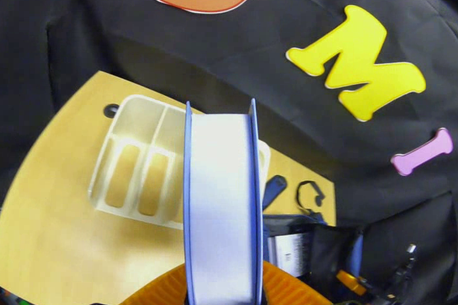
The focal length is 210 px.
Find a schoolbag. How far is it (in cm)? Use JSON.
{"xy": [325, 244], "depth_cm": 50.9}
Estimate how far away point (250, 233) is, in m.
0.104
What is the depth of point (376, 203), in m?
0.781
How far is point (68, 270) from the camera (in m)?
0.301
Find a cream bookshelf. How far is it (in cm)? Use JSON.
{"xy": [136, 163], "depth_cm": 46.8}
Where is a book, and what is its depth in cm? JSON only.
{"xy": [221, 225], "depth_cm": 10.5}
